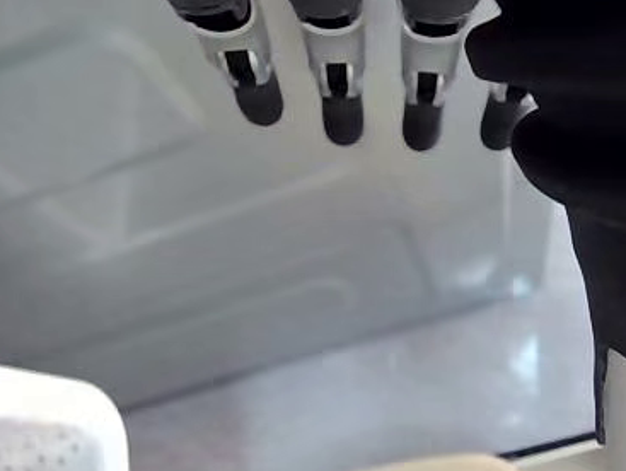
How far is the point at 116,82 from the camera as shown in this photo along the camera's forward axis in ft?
0.51

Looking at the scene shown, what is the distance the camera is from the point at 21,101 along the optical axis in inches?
6.15

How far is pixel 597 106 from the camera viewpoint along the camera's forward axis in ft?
0.19

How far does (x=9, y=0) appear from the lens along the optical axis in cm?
13.2

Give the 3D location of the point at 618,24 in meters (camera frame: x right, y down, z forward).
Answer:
(0.032, -0.022, 0.051)

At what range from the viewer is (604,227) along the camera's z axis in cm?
7.1

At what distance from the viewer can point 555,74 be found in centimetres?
5.8

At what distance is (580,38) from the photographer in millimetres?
54

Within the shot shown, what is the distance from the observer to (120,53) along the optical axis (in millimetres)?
148

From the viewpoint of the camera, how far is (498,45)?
0.07 metres
